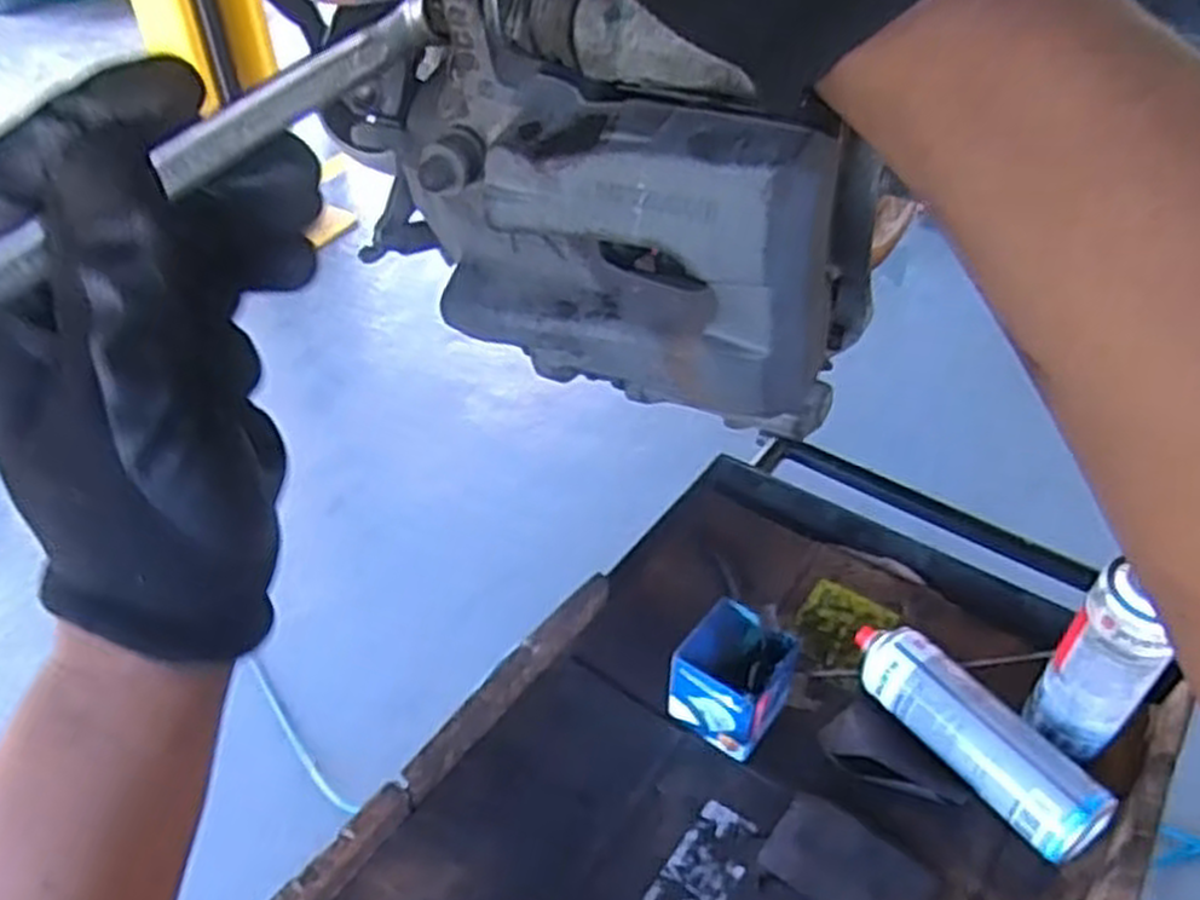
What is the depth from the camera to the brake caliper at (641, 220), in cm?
28.3
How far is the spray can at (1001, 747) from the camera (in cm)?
76.1
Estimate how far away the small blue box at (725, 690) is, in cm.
78.1
